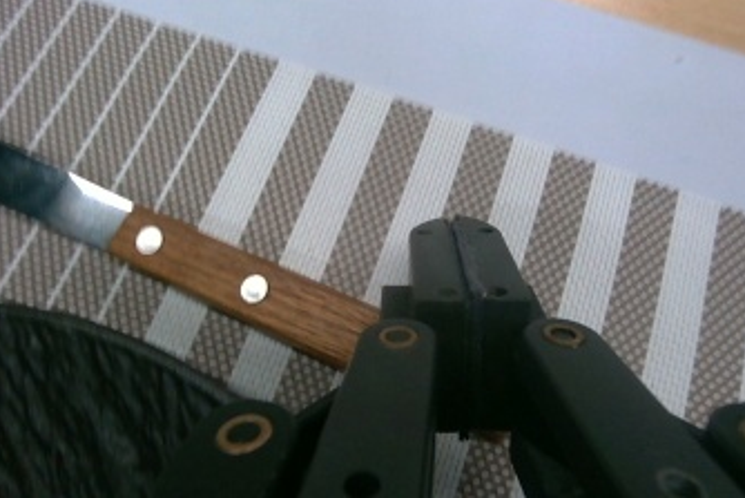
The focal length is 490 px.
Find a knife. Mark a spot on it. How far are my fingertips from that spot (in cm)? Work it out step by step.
Where the fingertips would meet: at (443, 267), depth ~ 11.2 cm
Knife: at (315, 318), depth ~ 10.3 cm
Forward = object depth - fingertip depth = 10.3 - 11.2 = -0.9 cm
Right of the fingertips ~ -2.8 cm
Down from the fingertips ~ 1.0 cm
Straight-line distance = sqrt(forward**2 + right**2 + down**2) = sqrt((-0.9)**2 + (-2.8)**2 + 1.0**2) = 3.1 cm
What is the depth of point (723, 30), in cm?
15.3
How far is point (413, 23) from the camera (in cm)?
14.0
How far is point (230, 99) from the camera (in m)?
0.131
